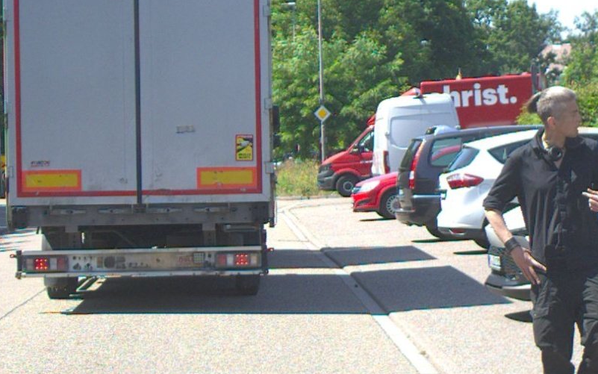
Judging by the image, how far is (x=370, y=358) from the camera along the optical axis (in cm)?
1920

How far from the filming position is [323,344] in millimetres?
20610

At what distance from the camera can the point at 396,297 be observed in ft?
86.4

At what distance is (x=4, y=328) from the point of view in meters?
22.3

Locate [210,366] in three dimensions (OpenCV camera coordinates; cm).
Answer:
(-64, 128, 1831)

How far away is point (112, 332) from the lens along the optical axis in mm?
21697

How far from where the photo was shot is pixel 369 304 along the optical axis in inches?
1000

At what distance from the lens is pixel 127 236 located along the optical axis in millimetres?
27207

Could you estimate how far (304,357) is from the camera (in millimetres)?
19247

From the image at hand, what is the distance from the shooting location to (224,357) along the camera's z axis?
19.0 meters
